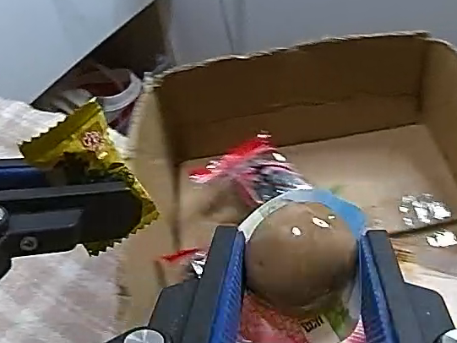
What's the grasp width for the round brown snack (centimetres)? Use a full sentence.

Side to side, the width of the round brown snack is about 2.4 cm.

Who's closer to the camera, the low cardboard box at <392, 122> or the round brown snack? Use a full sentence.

Of the round brown snack and the low cardboard box at <392, 122>, the one nearer the lens is the round brown snack.

